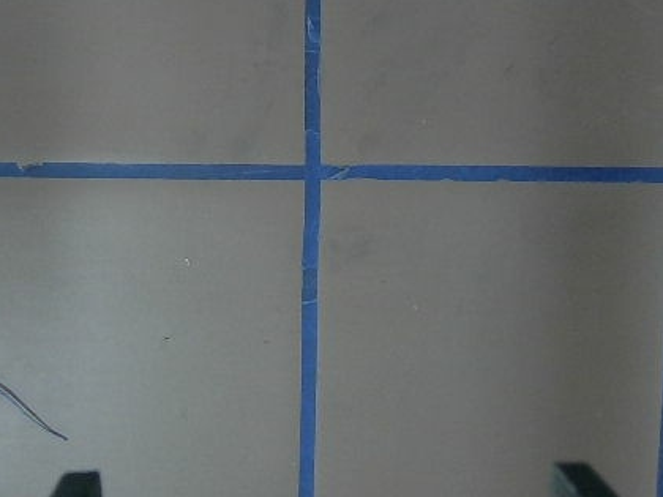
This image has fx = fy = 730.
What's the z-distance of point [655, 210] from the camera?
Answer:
I'd estimate 49.2cm.
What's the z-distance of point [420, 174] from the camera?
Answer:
I'd estimate 47.7cm.
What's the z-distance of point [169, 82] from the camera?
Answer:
I'd estimate 45.7cm.
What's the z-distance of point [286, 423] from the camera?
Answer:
I'd estimate 49.0cm.
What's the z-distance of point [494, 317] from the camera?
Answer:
I'd estimate 49.2cm.
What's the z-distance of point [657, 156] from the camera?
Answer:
I'd estimate 48.8cm.
